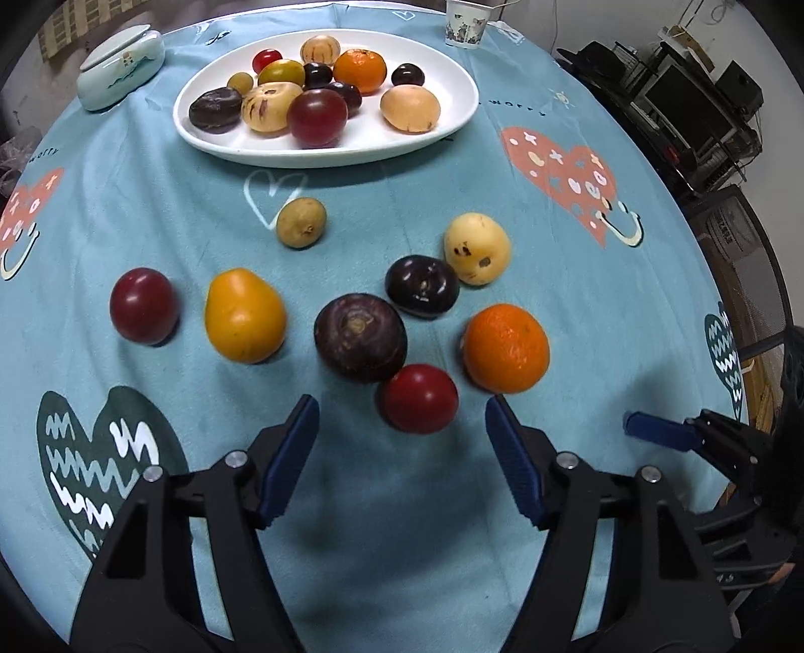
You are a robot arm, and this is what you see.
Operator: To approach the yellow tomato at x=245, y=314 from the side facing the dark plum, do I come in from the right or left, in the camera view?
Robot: right
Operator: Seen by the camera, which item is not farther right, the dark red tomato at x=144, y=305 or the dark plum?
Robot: the dark red tomato
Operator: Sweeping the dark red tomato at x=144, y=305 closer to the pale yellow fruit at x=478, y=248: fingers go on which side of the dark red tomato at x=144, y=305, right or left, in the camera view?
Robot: left
